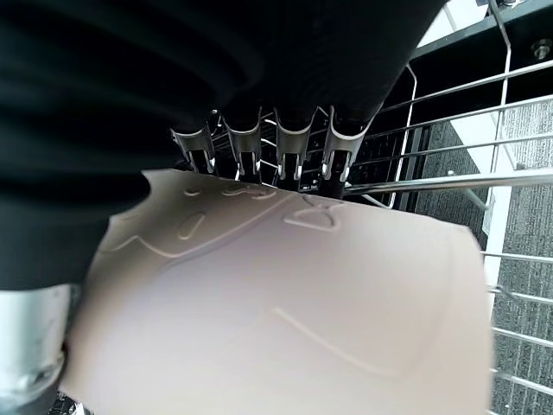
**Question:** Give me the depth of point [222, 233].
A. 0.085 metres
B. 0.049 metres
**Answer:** A

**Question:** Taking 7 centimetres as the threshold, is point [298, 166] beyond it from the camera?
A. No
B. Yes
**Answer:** B

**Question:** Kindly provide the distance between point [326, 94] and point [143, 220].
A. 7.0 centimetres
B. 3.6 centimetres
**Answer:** A

